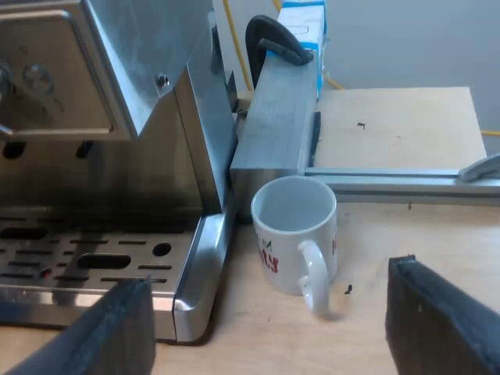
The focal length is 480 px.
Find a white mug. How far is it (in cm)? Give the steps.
Location: (294, 207)
Opposite edges: (294, 176), (294, 294)
Span in the image = 294 - 176 = 118 px
Physical span: about 12.0 cm
Depth = focal length * physical span / span in the image = 480 * 12.0 / 118 = 48.8 cm
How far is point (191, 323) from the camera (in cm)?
43.7
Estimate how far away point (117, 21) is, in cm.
29.9
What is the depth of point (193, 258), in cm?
47.0
